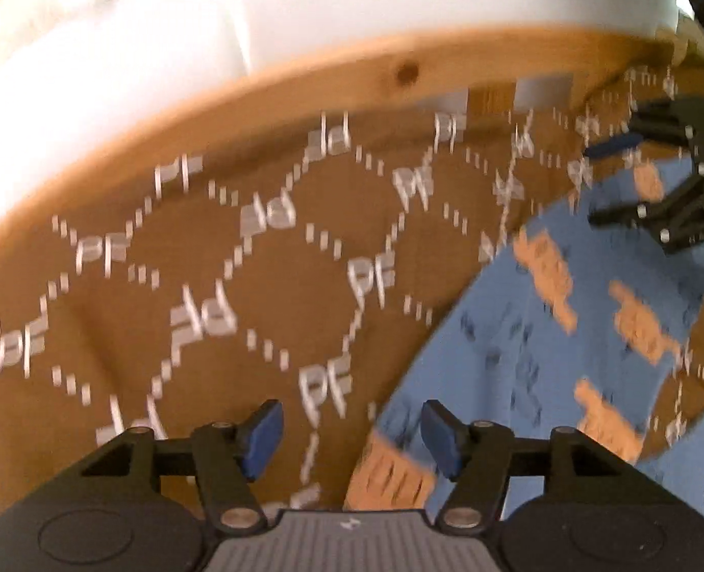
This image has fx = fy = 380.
The brown bedspread located at column 246, row 294 and the curved wooden bed rail located at column 297, row 95 are 146 millimeters apart.
When the curved wooden bed rail located at column 297, row 95 and the brown bedspread located at column 246, row 294 are compared by distance to the camera, the closer is the brown bedspread.
The estimated depth of the spot at column 318, row 420 from the camera is 172 millimeters.
A string stretched from the spot at column 402, row 517 to the blue pants located at column 527, row 370 would measure 198 millimeters.
The spot at column 375, row 147 sits 254 millimeters from the camera.
The range from the camera to the blue pants located at column 527, row 370 is 223 millimeters.
The distance of the spot at column 625, row 436 from the spot at column 36, row 204 is about 425 millimeters.
